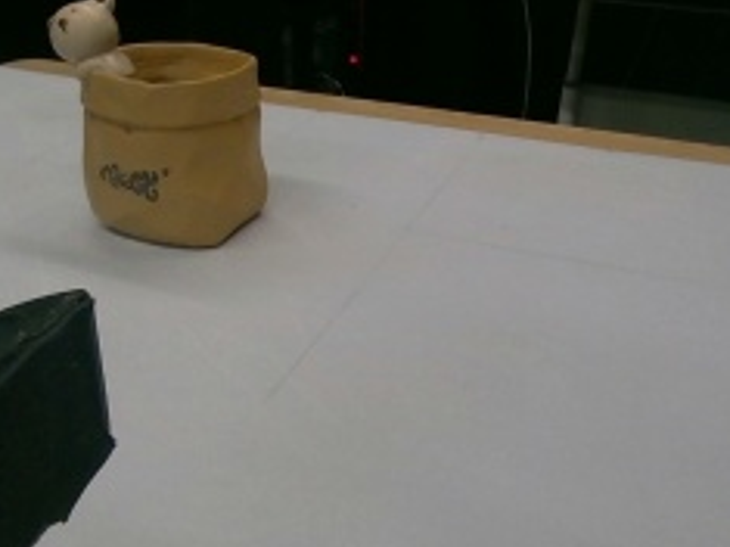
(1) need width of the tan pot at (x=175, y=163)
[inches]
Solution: About 3.1 in across.
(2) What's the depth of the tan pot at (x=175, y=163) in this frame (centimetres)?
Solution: About 28.8 cm from the camera.
